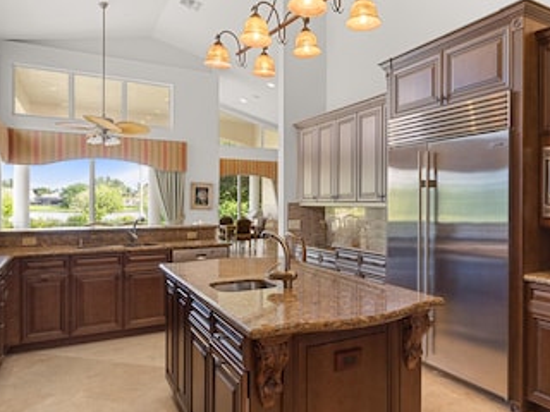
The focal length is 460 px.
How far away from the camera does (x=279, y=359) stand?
1788 millimetres

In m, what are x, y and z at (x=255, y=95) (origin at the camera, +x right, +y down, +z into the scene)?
(-0.37, -2.45, 10.24)

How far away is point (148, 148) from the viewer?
924 cm

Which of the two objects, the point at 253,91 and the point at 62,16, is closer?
the point at 62,16

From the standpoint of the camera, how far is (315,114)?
598cm

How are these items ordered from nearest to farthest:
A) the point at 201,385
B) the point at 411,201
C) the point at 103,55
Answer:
the point at 201,385, the point at 411,201, the point at 103,55

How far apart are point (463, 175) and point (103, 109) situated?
25.1 ft

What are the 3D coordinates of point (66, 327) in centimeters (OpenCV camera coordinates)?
(-190, 113, 457)

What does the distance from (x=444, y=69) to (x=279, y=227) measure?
3.72 m

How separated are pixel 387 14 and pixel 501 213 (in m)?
3.00

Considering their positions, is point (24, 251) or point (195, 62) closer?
point (24, 251)

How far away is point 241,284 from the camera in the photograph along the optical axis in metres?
2.70

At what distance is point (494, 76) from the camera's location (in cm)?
292

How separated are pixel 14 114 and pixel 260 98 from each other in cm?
460

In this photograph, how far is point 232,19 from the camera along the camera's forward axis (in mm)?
7384

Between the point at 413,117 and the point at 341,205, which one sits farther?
the point at 341,205

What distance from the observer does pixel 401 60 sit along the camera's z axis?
3732mm

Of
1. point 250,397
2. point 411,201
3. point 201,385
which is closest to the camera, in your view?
point 250,397

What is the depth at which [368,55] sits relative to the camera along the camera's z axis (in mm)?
5201

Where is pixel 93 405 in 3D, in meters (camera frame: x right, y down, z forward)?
(-1.19, 1.35, 3.28)

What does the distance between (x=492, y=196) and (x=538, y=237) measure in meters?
0.40

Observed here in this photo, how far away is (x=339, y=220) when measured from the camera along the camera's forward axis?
5.60m

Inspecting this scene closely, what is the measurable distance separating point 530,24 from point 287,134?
3473mm
